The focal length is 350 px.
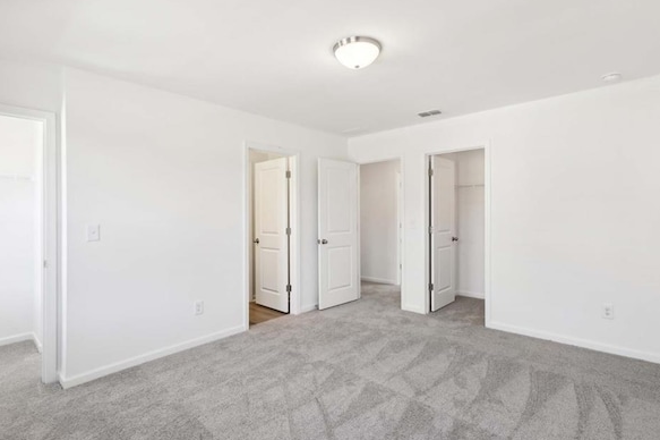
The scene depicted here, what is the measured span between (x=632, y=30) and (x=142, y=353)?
14.0 ft

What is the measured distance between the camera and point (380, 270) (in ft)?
21.4

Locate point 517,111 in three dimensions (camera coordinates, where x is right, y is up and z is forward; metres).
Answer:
(1.95, 1.12, 3.62)

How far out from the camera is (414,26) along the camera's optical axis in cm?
207

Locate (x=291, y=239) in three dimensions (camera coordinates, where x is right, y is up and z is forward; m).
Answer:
(-0.50, -0.25, 4.45)

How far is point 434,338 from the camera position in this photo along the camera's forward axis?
3531 mm

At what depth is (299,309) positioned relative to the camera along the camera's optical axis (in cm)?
442

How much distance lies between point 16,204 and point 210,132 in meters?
2.15

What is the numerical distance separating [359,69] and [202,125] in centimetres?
167

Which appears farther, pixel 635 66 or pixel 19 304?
pixel 19 304

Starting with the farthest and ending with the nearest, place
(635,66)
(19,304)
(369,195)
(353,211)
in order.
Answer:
(369,195) → (353,211) → (19,304) → (635,66)

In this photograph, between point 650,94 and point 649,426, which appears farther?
point 650,94

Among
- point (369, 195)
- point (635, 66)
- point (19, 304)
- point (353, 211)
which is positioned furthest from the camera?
point (369, 195)

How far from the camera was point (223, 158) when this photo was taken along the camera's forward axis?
3.57 metres

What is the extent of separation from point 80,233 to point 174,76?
1.44 metres

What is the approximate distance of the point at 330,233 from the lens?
470cm

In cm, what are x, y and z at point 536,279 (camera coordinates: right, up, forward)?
(209, -60, 356)

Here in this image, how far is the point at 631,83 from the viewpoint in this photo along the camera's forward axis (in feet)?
9.88

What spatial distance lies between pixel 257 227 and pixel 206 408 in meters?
2.89

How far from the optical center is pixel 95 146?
2716mm

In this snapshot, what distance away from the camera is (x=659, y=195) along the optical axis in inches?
116

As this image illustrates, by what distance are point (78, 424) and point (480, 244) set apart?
16.4 feet

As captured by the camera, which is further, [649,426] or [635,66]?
[635,66]
